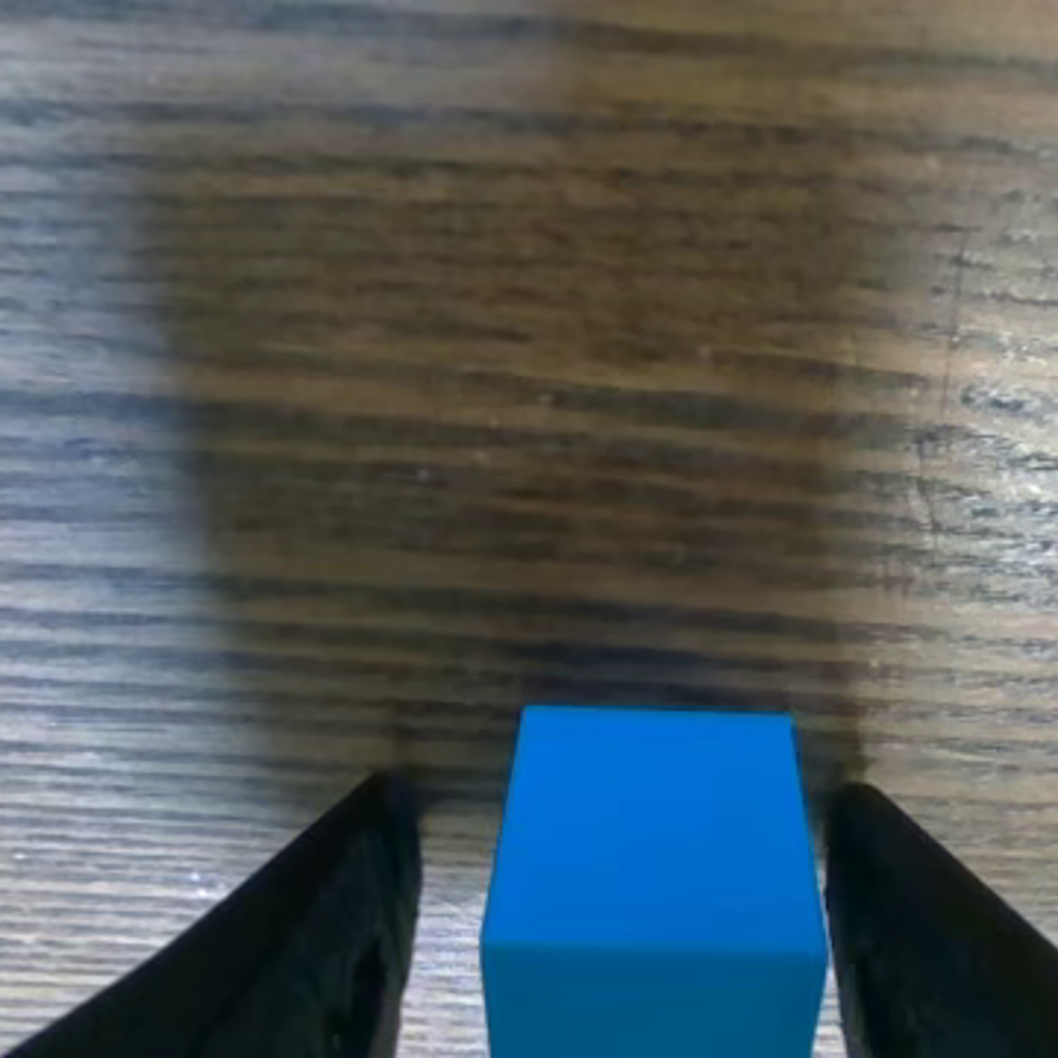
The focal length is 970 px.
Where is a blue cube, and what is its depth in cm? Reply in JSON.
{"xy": [656, 944], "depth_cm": 6.9}
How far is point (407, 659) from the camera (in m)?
0.089
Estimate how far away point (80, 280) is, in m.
0.073
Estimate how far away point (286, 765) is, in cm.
9.6
